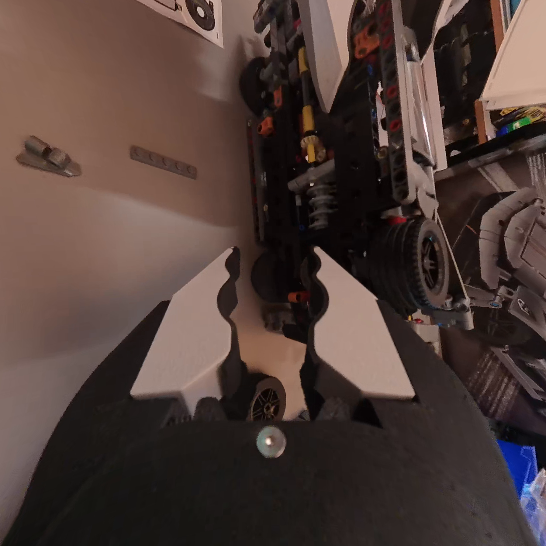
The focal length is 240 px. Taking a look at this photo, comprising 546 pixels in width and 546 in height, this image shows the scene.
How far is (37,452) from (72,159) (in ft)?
0.491

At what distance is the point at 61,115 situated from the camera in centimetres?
13.3

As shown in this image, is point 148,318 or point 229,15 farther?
point 229,15

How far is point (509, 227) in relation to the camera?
34.1 centimetres

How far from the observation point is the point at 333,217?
14.5cm

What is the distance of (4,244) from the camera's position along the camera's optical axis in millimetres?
117

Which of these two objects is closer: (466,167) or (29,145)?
(29,145)

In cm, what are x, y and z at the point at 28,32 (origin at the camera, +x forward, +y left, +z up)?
(12.7, 12.7, 12.4)

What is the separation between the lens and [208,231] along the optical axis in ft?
0.592

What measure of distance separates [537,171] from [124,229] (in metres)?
0.475

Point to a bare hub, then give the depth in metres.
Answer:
(266, 280), 0.190 metres

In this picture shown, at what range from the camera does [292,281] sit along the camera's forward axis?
0.177m

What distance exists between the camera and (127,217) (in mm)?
149

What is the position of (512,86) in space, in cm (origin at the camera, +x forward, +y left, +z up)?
(23.1, -22.8, 17.7)

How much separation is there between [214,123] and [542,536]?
488mm

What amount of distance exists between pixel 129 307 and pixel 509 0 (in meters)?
2.093

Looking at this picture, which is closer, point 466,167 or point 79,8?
point 79,8

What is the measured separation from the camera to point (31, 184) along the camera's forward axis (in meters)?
0.124
